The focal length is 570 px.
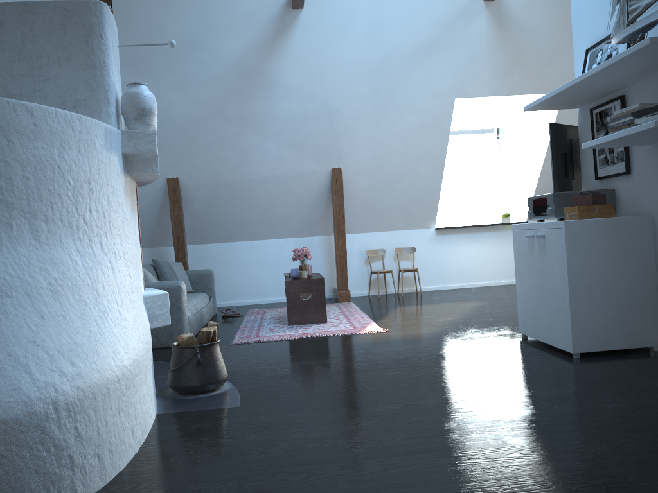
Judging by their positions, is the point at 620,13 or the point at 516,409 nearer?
the point at 516,409

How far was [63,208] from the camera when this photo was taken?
2.58 meters

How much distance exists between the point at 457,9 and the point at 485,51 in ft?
2.17

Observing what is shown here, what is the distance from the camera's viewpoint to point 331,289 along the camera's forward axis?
8.62m

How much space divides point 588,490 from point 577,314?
2.03 m

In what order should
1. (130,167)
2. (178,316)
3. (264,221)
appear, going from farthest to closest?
(264,221), (178,316), (130,167)

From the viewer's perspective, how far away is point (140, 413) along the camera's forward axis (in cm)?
273

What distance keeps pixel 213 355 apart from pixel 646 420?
94.9 inches

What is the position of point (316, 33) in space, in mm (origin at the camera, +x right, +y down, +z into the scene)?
(-144, -2460, 6561)

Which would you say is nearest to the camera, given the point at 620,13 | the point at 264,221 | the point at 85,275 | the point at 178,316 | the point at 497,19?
the point at 85,275

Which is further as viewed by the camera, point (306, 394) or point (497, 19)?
point (497, 19)

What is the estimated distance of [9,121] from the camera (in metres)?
2.36

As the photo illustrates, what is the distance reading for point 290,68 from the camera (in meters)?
6.81

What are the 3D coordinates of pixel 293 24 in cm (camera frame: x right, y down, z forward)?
(-40, -253, 647)

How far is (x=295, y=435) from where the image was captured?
2682 mm

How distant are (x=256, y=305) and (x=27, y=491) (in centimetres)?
637

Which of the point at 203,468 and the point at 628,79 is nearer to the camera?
the point at 203,468

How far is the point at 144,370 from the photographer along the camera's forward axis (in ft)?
9.45

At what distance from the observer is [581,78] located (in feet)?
12.2

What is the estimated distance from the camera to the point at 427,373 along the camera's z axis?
144 inches

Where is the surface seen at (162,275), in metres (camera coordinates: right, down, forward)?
(-2.05, 0.36, 6.99)

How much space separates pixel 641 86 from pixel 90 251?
3604 millimetres

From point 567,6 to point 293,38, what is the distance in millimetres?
3221
